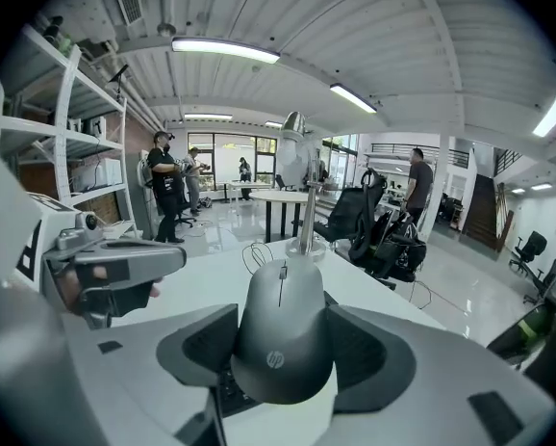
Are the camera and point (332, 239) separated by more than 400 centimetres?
no
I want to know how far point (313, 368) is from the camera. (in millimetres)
58
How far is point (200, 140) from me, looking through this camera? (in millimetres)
4066
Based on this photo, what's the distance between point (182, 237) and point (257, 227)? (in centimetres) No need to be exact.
143
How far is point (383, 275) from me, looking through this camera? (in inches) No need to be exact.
36
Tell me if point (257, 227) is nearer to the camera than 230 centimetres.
no
